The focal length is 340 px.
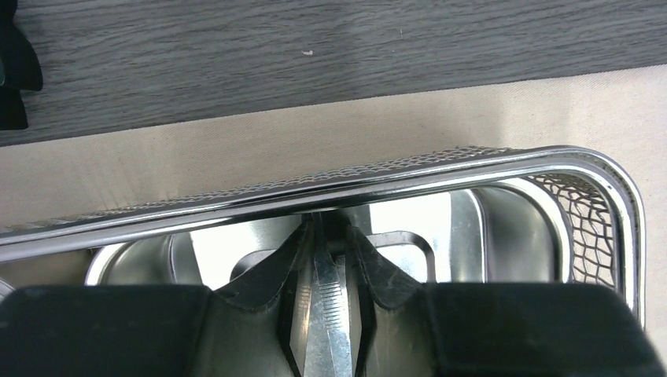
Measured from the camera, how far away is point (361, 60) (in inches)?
5.79

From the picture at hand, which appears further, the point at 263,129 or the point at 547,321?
the point at 263,129

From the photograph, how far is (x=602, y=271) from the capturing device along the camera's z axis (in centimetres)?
10.6

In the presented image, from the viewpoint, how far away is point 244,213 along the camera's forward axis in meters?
0.09

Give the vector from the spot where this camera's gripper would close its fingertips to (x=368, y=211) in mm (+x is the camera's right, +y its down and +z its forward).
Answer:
(18, -8, 3)

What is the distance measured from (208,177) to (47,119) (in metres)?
0.07

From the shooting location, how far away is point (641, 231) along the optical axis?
0.09 metres

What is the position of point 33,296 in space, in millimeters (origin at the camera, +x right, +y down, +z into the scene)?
(-30, 11, 34)

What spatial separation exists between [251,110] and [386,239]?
0.08 m

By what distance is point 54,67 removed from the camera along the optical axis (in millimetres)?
140

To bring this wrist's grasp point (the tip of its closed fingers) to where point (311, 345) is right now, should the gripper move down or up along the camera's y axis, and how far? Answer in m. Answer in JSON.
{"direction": "down", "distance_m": 0.057}

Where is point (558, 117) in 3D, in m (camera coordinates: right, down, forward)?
(0.104, -0.034, 0.156)

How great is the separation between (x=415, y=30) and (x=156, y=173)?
0.13m

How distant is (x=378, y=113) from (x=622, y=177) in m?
0.09

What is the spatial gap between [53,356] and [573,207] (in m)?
0.13

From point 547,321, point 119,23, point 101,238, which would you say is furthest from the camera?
point 119,23

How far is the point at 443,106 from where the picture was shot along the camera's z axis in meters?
0.15

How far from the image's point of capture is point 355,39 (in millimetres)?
145

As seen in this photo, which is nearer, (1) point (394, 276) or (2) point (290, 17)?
(1) point (394, 276)

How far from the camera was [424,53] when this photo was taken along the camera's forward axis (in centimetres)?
14.8

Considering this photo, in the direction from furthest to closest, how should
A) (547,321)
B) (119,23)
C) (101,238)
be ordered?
(119,23) > (101,238) > (547,321)

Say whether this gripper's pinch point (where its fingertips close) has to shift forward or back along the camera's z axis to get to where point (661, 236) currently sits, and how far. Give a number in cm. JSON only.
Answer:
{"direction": "forward", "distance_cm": 2.1}

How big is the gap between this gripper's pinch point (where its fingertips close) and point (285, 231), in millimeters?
19

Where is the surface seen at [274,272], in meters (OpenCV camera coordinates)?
(-0.016, 0.022, 0.089)

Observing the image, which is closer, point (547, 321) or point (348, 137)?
point (547, 321)

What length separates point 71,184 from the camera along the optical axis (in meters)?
0.15

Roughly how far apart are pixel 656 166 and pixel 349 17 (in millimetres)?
164
